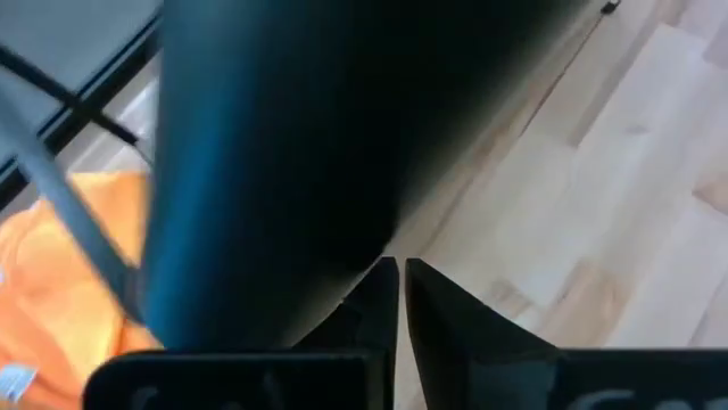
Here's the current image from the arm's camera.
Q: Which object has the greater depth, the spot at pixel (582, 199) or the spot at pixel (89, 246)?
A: spot at pixel (582, 199)
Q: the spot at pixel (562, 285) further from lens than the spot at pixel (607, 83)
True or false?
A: False.
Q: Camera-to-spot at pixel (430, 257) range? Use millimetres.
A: 295
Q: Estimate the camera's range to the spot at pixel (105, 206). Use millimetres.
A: 311
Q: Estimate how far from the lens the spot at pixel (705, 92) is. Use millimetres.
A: 312
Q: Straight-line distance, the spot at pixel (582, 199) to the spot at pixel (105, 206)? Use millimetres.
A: 398
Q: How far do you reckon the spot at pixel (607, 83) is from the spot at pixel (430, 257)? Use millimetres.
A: 223
